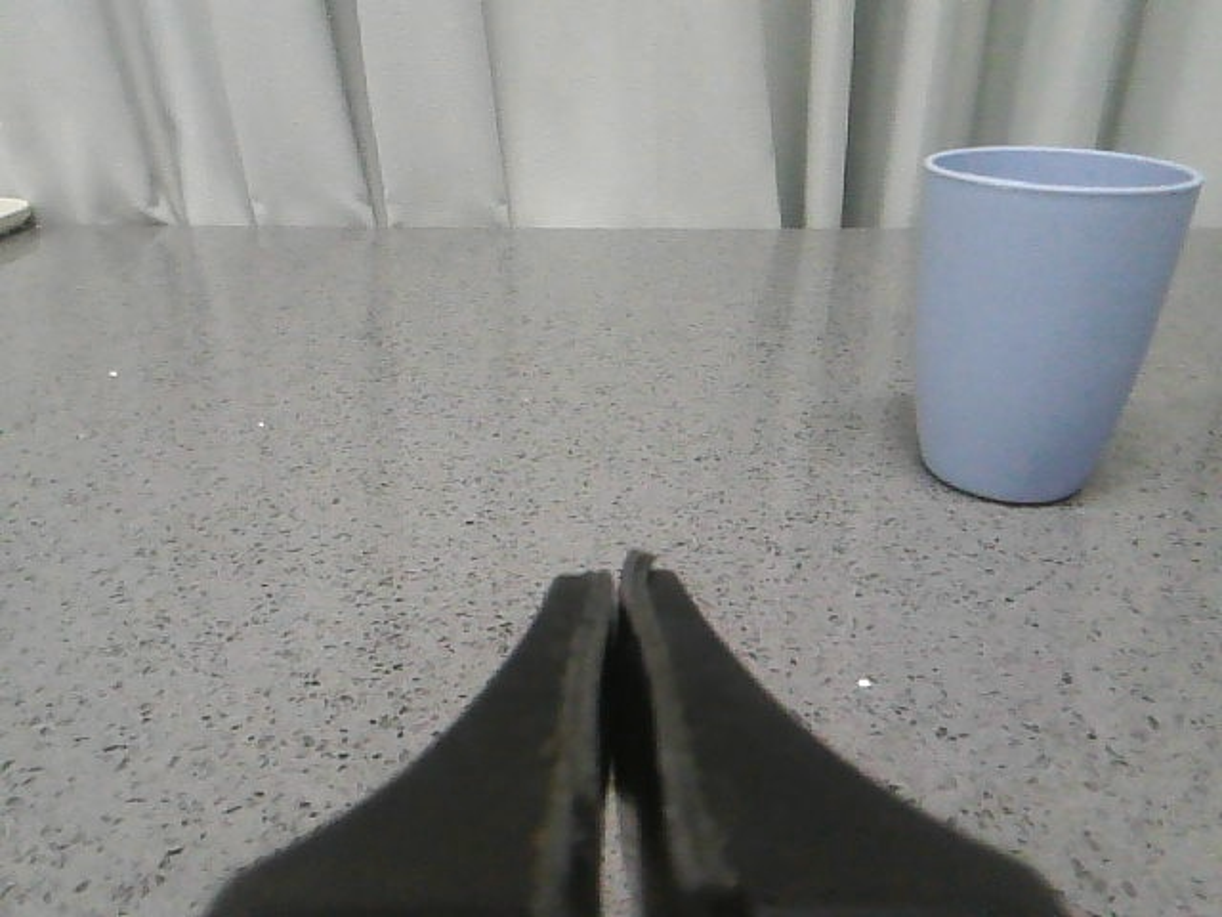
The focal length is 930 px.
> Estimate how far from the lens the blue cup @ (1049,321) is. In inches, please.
I'd estimate 10.7 inches.
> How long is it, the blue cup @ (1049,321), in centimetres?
Approximately 12.0 centimetres.
